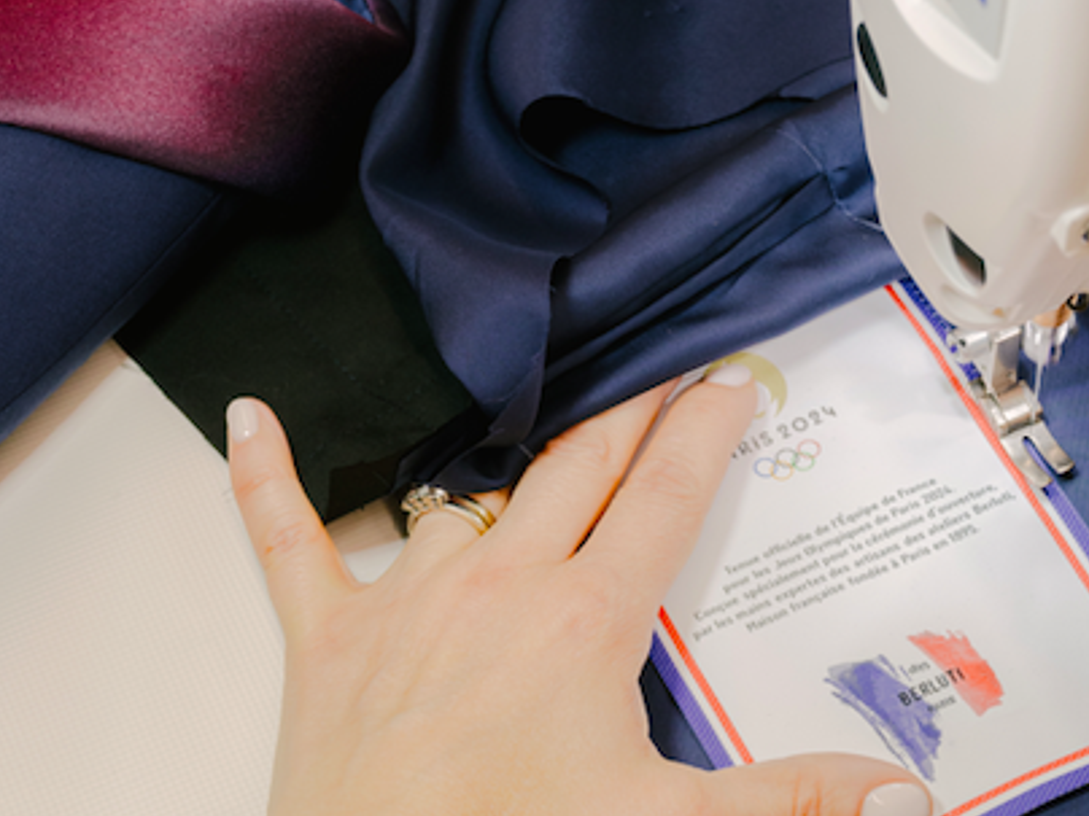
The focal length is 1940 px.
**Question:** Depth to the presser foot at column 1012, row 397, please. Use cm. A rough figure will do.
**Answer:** 38 cm

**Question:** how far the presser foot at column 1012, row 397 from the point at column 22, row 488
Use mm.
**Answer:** 207 mm

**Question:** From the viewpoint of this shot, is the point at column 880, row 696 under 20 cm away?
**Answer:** nope

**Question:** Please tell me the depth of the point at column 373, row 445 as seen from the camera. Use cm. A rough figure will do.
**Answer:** 40 cm

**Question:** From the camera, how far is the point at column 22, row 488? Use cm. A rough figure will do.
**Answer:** 41 cm

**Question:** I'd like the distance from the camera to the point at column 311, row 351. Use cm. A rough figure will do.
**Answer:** 41 cm

